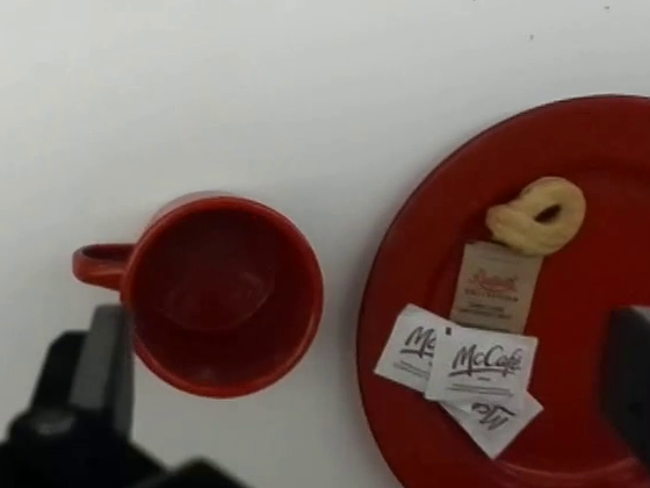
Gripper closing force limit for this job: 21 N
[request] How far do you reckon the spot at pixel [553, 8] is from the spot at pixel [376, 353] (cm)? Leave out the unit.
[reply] 20.6
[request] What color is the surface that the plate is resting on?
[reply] White or light grey
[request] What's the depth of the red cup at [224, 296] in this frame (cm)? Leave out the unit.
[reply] 45.5
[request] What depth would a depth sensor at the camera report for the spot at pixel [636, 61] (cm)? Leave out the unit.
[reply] 48.8
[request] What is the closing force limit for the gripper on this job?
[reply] 21 N
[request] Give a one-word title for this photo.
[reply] Tableware
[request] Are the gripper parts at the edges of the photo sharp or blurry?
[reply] The gripper parts at the edges look blurry.
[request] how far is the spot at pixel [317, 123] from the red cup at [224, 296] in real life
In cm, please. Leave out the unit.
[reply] 10.5
